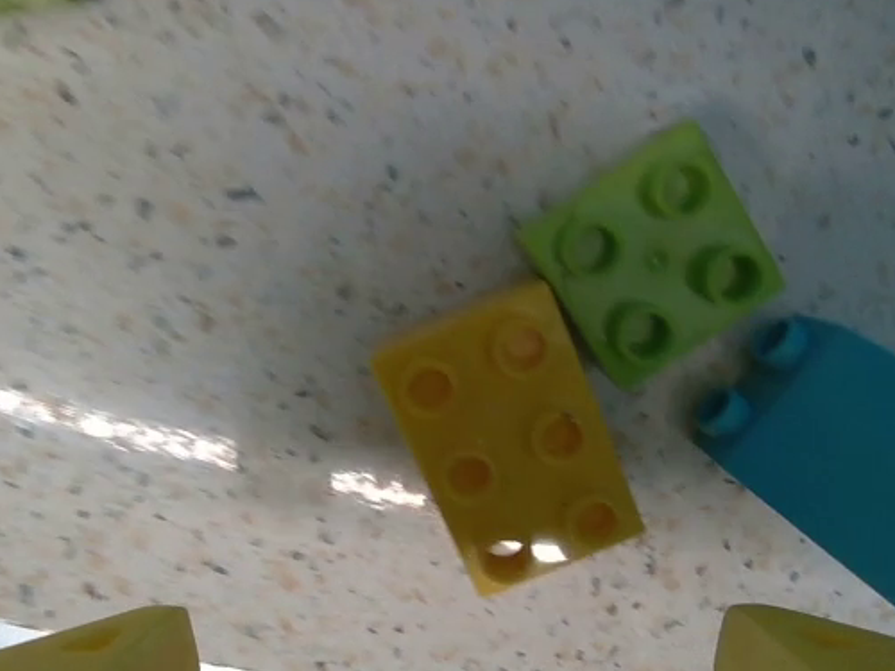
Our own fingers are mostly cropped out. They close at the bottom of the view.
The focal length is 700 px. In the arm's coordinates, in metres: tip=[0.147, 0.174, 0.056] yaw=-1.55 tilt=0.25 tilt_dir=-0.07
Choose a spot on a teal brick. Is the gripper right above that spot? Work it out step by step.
Teal brick: at (872, 475)
Going straight down, the gripper lands at: (450, 551)
Offset right in the picture ≈ 0.065 m
Offset up in the picture ≈ 0.015 m
Picture right, in the arm's axes = (cos(yaw), sin(yaw)) = (cos(-1.55), sin(-1.55)) = (0.021, -1.000)
Picture up, in the arm's axes = (-sin(yaw), cos(yaw)) = (1.000, 0.021)
Move = offset right × picture right + offset up × picture up = 0.065 × (0.021, -1.000) + 0.015 × (1.000, 0.021) = (0.016, -0.065) m
Goal = tip + move = (0.147, 0.174) + (0.016, -0.065) = (0.163, 0.109) m
Distance to move = √(0.016² + (-0.065)²) = 0.067 m
Lined up (within 0.02 m)? 0.067 ≥ 0.02, so no
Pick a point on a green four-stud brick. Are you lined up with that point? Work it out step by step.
Green four-stud brick: at (652, 272)
Going straight down, the gripper lands at: (450, 551)
Offset right in the picture ≈ 0.032 m
Offset up in the picture ≈ 0.046 m
Picture right, in the arm's axes = (cos(yaw), sin(yaw)) = (cos(-1.55), sin(-1.55)) = (0.021, -1.000)
Picture up, in the arm's axes = (-sin(yaw), cos(yaw)) = (1.000, 0.021)
Move = offset right × picture right + offset up × picture up = 0.032 × (0.021, -1.000) + 0.046 × (1.000, 0.021) = (0.047, -0.031) m
Goal = tip + move = (0.147, 0.174) + (0.047, -0.031) = (0.194, 0.143) m
Distance to move = √(0.047² + (-0.031)²) = 0.056 m
Lined up (within 0.02 m)? 0.056 ≥ 0.02, so no
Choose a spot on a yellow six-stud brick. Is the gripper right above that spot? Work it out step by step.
Yellow six-stud brick: at (507, 437)
Going straight down, the gripper lands at: (450, 551)
Offset right in the picture ≈ 0.009 m
Offset up in the picture ≈ 0.020 m
Picture right, in the arm's axes = (cos(yaw), sin(yaw)) = (cos(-1.55), sin(-1.55)) = (0.021, -1.000)
Picture up, in the arm's axes = (-sin(yaw), cos(yaw)) = (1.000, 0.021)
Move = offset right × picture right + offset up × picture up = 0.009 × (0.021, -1.000) + 0.020 × (1.000, 0.021) = (0.020, -0.009) m
Goal = tip + move = (0.147, 0.174) + (0.020, -0.009) = (0.167, 0.165) m
Distance to move = √(0.020² + (-0.009)²) = 0.022 m
Lined up (within 0.02 m)? 0.022 ≥ 0.02, so no
